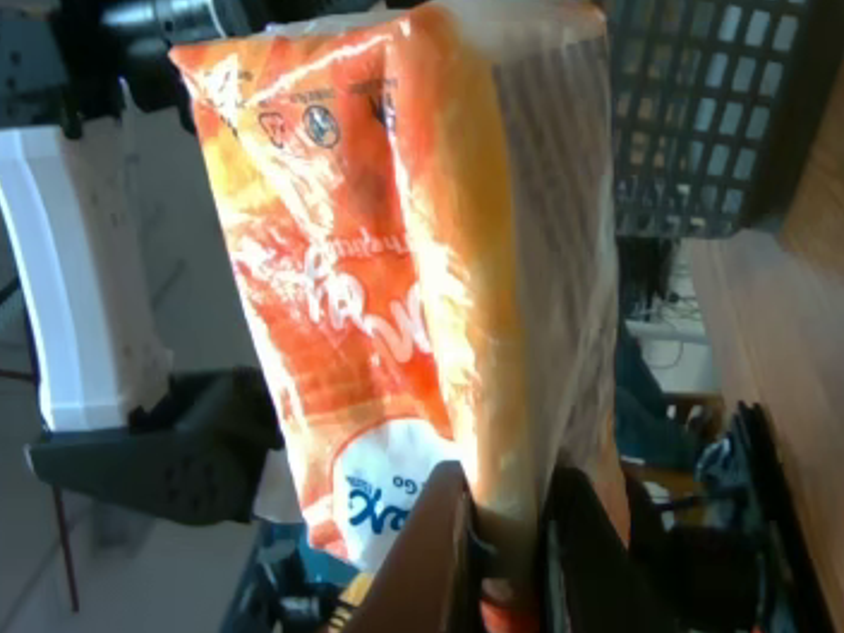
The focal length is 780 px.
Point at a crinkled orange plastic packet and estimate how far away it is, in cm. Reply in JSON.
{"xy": [404, 128], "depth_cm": 8.1}
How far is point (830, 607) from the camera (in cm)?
48.4
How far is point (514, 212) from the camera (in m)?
0.082
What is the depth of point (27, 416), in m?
3.698
